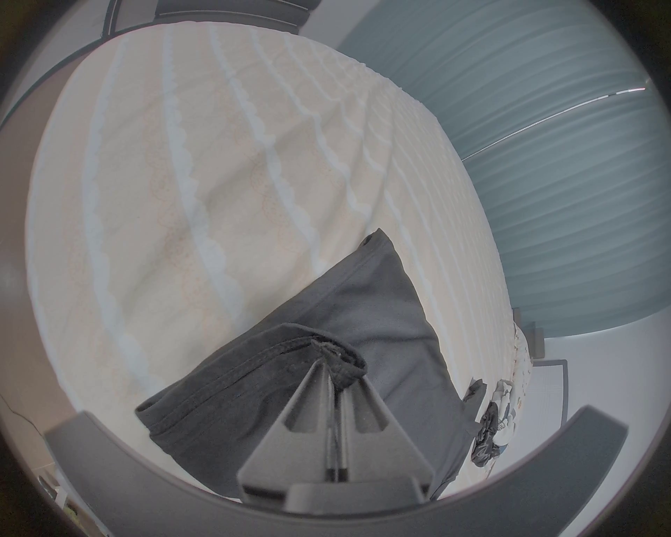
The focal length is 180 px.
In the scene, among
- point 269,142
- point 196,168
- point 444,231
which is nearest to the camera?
point 196,168

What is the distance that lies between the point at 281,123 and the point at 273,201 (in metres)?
0.101

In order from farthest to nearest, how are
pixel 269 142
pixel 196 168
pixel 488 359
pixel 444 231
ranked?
pixel 488 359 → pixel 444 231 → pixel 269 142 → pixel 196 168

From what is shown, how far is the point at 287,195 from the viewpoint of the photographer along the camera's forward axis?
0.489 ft

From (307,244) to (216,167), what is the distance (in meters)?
0.098

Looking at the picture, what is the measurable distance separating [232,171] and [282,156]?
5.2cm

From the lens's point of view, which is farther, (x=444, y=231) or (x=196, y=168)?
(x=444, y=231)

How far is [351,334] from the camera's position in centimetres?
13.6

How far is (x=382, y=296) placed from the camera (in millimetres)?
172

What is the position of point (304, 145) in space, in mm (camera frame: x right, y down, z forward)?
(-32, -131, 170)

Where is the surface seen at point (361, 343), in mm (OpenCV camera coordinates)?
(23, 62, 144)

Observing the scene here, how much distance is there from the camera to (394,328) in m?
0.171

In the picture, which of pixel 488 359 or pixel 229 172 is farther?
pixel 488 359

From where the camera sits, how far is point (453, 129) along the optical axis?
0.959m

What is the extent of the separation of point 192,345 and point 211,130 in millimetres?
172

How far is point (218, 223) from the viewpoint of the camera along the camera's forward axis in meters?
0.113

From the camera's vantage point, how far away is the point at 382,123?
0.978 ft

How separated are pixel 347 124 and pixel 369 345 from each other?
0.942 ft

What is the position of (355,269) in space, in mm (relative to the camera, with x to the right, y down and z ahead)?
(19, 1, 160)

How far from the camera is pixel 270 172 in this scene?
0.143 metres

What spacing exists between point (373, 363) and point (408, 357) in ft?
0.182

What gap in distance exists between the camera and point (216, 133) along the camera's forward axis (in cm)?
11.8
